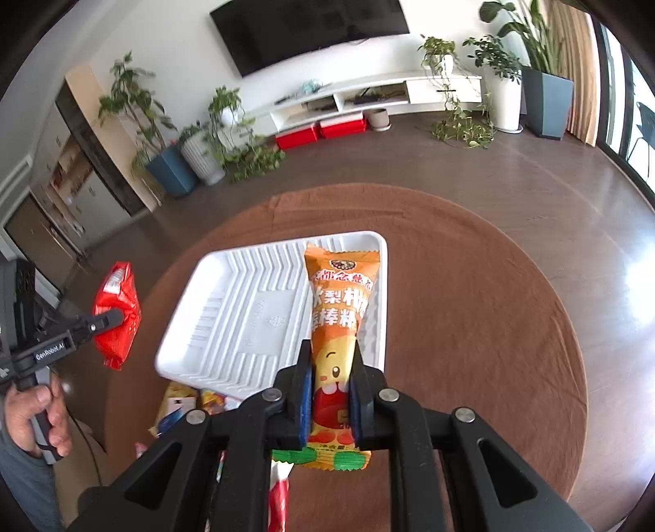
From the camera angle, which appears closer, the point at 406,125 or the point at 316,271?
the point at 316,271

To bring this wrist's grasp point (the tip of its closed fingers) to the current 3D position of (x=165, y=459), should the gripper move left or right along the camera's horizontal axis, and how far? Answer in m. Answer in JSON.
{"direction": "left", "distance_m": 0.045}

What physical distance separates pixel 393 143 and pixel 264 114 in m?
0.95

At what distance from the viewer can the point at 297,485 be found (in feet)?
0.56

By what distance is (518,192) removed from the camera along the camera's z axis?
2.955ft

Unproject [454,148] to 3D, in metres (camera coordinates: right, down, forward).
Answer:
(0.771, -0.821, 1.228)

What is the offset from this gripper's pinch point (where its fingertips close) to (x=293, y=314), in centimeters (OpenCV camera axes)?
(-4.0, -0.1, 15.4)

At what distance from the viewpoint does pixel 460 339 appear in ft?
0.68

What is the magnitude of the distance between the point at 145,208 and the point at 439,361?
3.29 m

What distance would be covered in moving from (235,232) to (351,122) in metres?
1.65

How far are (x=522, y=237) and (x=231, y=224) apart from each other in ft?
3.35

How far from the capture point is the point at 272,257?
0.33 m

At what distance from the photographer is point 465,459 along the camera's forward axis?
0.04m

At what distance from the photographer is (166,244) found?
5.484 ft

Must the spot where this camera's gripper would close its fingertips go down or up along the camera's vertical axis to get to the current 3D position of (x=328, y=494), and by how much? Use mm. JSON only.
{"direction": "down", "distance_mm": 144}

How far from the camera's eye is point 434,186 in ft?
3.56

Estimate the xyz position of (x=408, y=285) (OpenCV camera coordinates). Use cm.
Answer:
(8.6, 0.2, 26.0)

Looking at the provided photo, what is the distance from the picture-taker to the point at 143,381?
29.8 centimetres

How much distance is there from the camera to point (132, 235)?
86.51 inches

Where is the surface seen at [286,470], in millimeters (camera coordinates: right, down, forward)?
(-33, 149, 158)

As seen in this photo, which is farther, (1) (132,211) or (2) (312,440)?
(1) (132,211)

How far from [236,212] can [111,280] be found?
4.722ft

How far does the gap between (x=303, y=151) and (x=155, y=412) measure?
191.0 centimetres

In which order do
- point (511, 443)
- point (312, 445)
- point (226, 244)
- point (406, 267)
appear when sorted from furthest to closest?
1. point (226, 244)
2. point (406, 267)
3. point (511, 443)
4. point (312, 445)

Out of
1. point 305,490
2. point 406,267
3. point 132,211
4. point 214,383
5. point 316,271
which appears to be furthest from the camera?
point 132,211

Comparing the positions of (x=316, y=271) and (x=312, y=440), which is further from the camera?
(x=316, y=271)

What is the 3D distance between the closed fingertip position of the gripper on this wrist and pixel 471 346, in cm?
15.0
